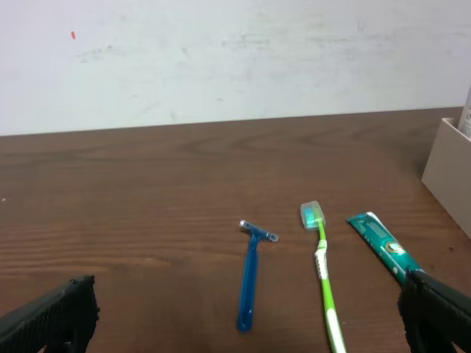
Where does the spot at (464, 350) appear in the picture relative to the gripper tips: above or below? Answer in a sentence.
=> The spot at (464, 350) appears below the gripper tips in the picture.
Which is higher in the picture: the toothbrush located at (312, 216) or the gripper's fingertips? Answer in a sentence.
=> In the picture, the toothbrush located at (312, 216) appears higher than the gripper's fingertips.
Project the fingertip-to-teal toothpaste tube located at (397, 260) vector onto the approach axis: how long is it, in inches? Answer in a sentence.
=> The teal toothpaste tube located at (397, 260) lies ahead of the gripper tips, along the gripper axis, by 6.4 in.
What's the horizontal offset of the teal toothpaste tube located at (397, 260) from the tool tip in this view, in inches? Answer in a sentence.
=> Lining my fingers up with the teal toothpaste tube located at (397, 260) takes a sideways move of 5.8 in right.
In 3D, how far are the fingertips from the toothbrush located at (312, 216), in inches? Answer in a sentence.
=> The separation between the fingertips and the toothbrush located at (312, 216) measures 10.9 in.
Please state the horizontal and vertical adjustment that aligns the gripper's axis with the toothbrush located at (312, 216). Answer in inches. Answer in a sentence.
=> In the tool frame, pointing the fingers straight at the toothbrush located at (312, 216) calls for a shift of 3.1 in right and 4.9 in down.
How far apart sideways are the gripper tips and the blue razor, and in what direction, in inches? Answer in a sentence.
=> The sideways correction needed to align the end effector with the blue razor is 0.8 in right.
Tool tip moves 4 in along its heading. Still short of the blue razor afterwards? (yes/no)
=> yes
